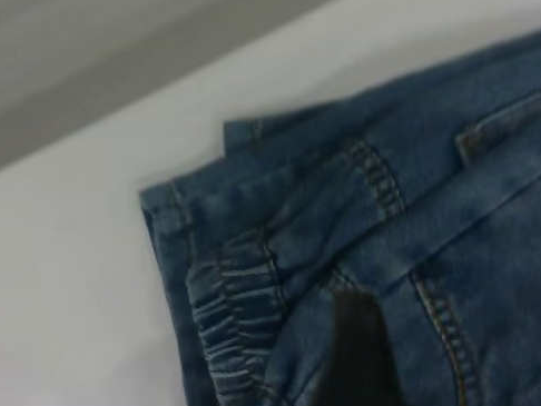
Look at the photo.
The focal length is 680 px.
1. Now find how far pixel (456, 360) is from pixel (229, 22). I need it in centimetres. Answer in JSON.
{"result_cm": 21.3}
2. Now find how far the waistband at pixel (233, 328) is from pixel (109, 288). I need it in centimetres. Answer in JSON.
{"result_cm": 7.1}
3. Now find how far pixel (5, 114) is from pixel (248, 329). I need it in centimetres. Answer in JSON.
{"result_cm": 19.3}
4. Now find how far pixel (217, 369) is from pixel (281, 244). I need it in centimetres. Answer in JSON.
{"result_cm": 7.1}
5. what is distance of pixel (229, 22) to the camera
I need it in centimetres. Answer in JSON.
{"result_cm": 37.8}
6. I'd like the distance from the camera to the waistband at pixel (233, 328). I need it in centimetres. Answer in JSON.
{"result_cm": 34.2}
